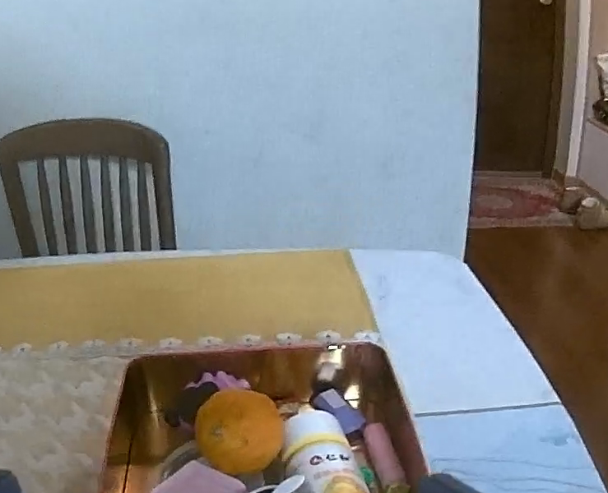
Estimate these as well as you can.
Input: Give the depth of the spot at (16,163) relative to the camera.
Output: Roughly 124 centimetres.
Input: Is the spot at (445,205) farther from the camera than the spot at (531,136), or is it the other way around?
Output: The spot at (531,136) is the more distant one.
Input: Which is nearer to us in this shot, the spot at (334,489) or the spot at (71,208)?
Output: The spot at (334,489) is nearer the lens.
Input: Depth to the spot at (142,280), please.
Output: About 63 centimetres.
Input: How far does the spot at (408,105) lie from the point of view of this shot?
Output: Roughly 133 centimetres from the viewpoint.
